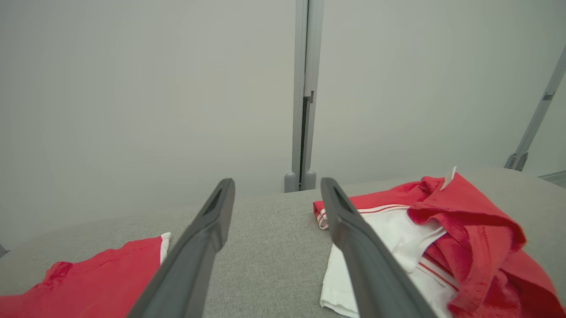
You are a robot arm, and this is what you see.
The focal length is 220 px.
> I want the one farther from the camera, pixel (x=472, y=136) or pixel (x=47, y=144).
pixel (x=472, y=136)
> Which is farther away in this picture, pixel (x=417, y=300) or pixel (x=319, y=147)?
pixel (x=319, y=147)
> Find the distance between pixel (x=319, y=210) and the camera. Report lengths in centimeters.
31.5 cm
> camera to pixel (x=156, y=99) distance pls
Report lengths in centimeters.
54.2 cm
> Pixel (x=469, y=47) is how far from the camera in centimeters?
66.1 cm
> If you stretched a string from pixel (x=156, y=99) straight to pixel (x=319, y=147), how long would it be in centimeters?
48.5 cm
